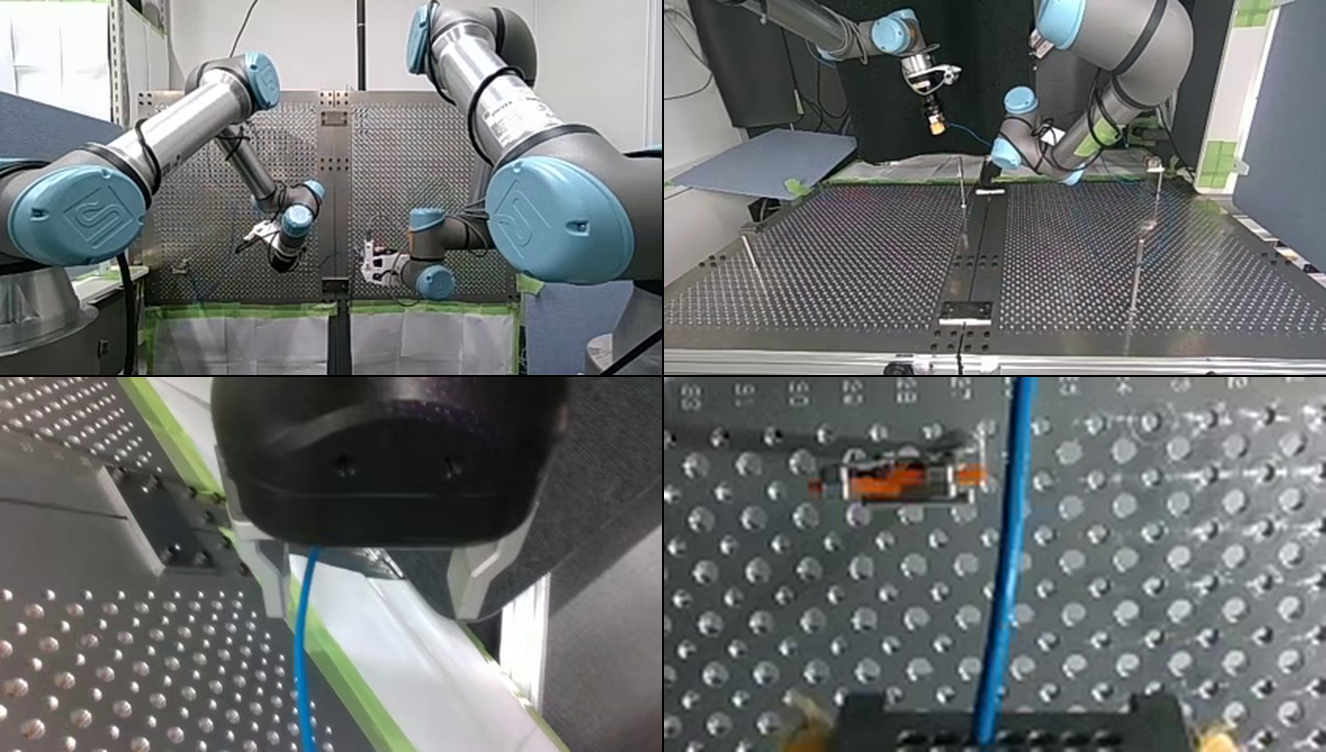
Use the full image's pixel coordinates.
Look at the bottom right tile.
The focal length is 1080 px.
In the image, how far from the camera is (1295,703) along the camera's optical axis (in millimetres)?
407

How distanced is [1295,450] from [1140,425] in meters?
0.057

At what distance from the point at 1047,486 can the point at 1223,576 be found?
73mm

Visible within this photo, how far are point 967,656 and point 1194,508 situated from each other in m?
0.101

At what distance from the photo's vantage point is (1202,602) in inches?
15.88

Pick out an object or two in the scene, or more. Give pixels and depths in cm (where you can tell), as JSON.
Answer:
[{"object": "small orange clip", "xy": [899, 480], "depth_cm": 24.7}, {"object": "blue cable", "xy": [1018, 486]}]

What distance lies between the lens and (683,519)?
411 mm

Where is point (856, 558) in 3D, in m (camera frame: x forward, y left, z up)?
(0.409, 0.052, 0.002)

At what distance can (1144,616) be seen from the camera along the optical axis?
1.329 feet

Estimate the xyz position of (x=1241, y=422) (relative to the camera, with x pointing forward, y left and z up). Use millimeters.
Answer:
(394, -89, 51)

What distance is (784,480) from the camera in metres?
0.407

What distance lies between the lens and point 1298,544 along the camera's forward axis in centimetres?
40.0

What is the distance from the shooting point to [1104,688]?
16.25 inches

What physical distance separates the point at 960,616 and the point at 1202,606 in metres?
0.091

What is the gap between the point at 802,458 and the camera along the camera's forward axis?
1.329 feet
